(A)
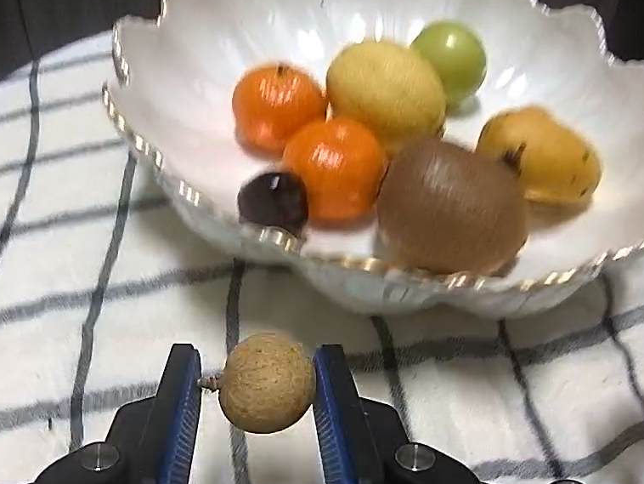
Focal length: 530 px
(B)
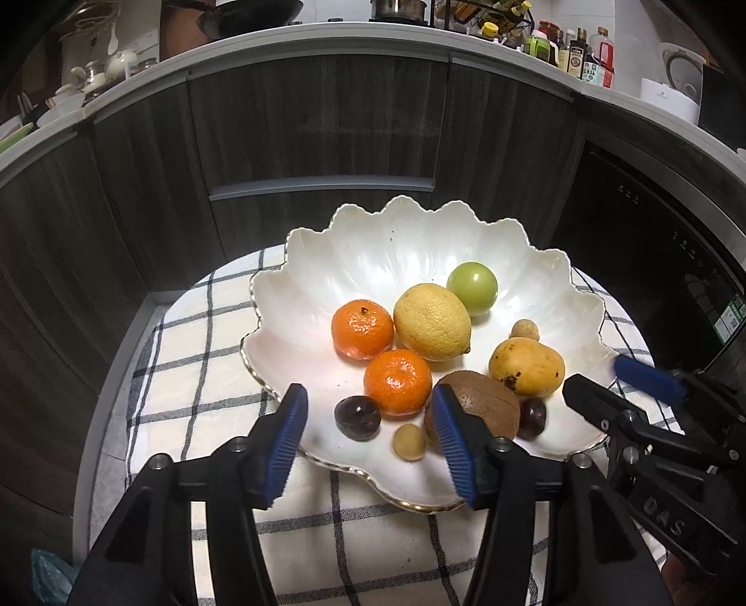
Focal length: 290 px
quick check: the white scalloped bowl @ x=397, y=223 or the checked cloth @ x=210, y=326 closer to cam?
The checked cloth.

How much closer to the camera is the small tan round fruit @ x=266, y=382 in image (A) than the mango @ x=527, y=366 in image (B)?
0.056 m.

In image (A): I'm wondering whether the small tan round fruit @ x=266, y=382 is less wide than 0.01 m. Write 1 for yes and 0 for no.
0

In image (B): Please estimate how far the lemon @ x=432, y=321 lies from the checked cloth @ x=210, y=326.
Approx. 0.209 m.

